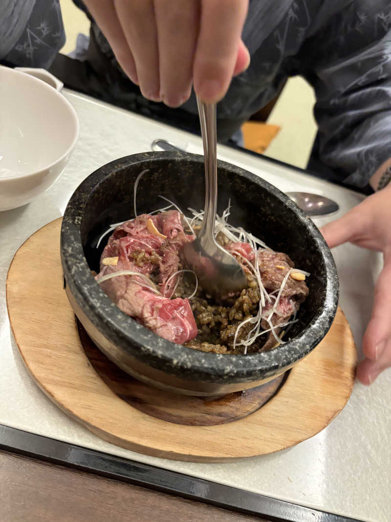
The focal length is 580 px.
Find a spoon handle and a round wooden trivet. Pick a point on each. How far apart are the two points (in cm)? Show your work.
Spoon handle: at (209, 164), depth: about 31.6 cm
Round wooden trivet: at (134, 425), depth: about 32.7 cm
Difference in the image plane: about 15.0 cm
Depth difference = 32.7 - 31.6 = 1.1 cm
Straight-line distance = sqrt(difference in the image plane^2 + depth difference^2) = sqrt(15.0^2 + 1.1^2) = 15.0 cm
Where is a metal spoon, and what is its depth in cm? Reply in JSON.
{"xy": [205, 243], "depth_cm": 36.9}
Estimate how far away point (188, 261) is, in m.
0.38
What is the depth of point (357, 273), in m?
0.48
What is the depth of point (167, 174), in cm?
39.3
